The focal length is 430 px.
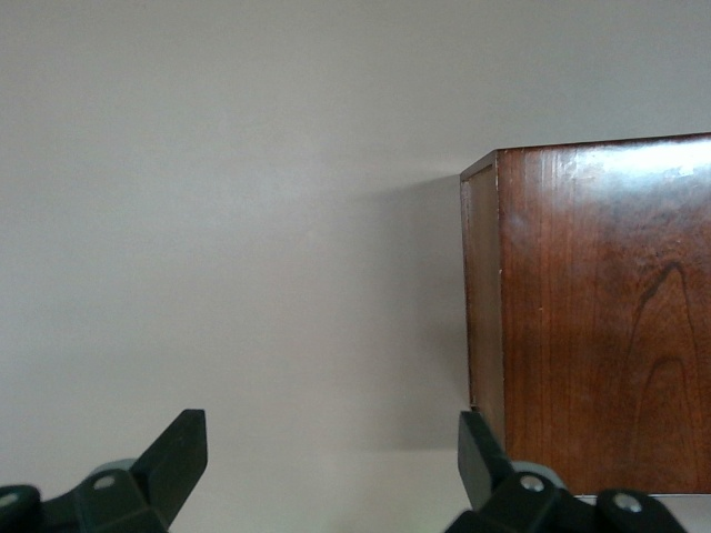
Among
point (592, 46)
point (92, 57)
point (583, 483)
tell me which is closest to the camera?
point (583, 483)

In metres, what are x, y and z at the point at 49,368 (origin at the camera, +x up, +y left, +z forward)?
(-0.156, 0.499, 0.687)

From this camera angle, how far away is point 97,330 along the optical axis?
2.212 feet

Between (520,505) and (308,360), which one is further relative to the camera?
(308,360)

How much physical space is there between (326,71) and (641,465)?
0.600 m

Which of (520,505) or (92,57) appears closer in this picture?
(520,505)

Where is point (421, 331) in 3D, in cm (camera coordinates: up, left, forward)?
(-8.8, -9.2, 63.3)

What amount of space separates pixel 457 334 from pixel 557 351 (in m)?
0.225

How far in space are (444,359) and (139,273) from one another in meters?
0.481

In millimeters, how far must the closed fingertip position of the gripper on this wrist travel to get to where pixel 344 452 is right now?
545

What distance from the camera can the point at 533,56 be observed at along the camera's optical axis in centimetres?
57.9

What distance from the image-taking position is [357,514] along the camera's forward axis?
67.3cm

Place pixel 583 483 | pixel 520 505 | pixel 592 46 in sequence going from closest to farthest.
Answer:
pixel 520 505 → pixel 583 483 → pixel 592 46

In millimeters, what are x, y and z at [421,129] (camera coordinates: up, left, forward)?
(199, -88, 601)

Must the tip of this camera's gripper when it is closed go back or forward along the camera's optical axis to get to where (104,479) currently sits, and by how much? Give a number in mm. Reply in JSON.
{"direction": "back", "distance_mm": 55}

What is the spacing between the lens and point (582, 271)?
40.0 cm

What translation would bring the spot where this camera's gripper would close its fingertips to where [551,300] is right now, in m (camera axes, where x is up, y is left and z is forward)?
(0.035, -0.192, 0.240)

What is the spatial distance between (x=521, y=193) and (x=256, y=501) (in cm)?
61.3

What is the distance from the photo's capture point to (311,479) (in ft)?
2.207

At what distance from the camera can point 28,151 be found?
2.130 feet

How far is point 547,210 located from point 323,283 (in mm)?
338

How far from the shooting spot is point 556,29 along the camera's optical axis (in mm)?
573

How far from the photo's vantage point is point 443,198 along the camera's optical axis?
1.998 feet

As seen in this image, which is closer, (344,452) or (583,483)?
(583,483)

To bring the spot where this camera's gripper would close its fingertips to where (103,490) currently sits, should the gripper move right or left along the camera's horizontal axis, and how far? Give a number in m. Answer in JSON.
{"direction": "left", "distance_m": 0.052}

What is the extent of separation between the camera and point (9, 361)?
69.1 centimetres

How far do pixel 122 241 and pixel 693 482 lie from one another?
2.518 ft
